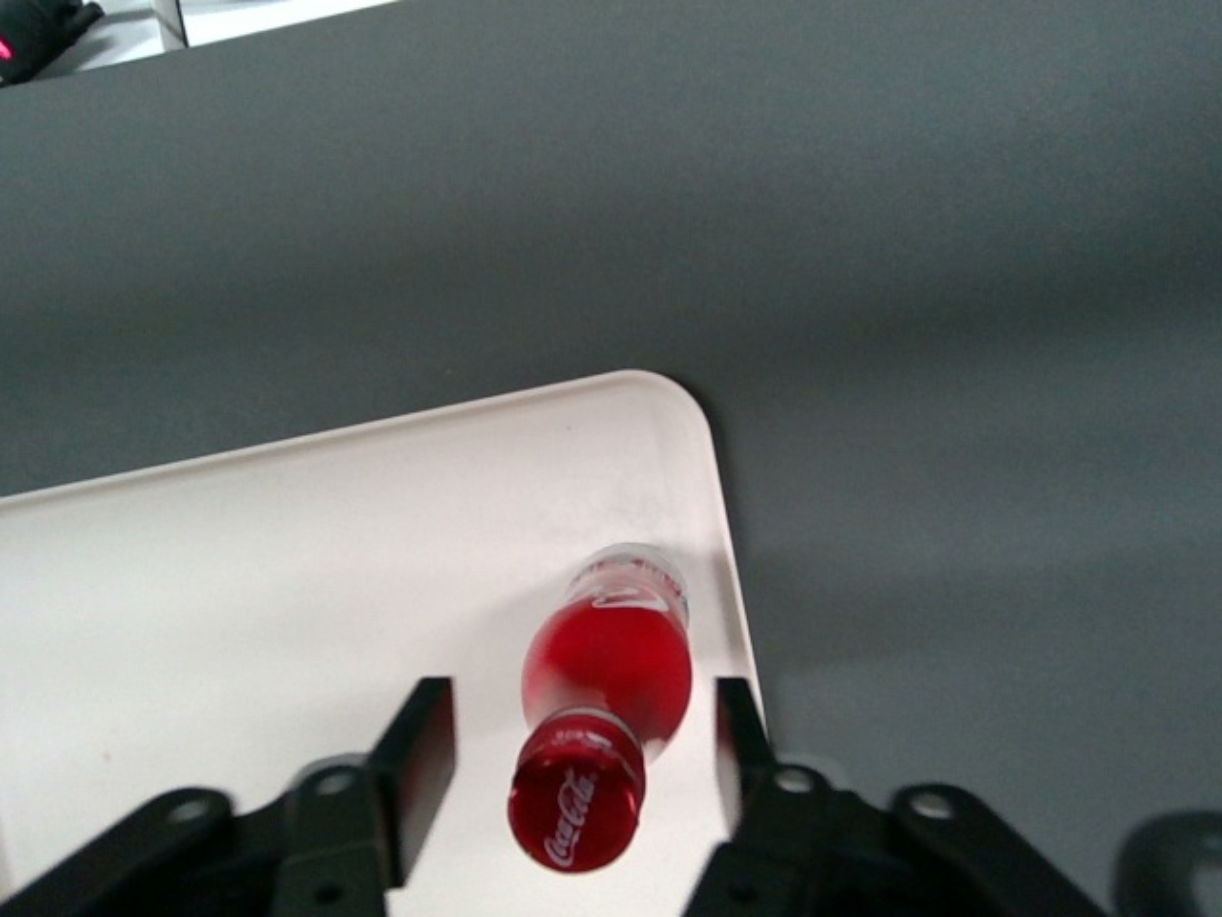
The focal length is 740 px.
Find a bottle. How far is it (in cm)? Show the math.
Pixel: (608, 660)
Edges: (524, 675), (670, 737)
Size in the image = √((670 − 524)² + (737 − 675)²) = 159 px
True size ≈ 4.4 cm
Distance from the camera = focal length × true size ÷ size in the image = 740 × 4.4 ÷ 159 = 20.5 cm
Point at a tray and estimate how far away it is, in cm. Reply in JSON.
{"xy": [222, 621], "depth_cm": 33.9}
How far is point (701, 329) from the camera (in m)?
0.324
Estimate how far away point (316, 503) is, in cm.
33.5
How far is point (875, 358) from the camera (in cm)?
32.1
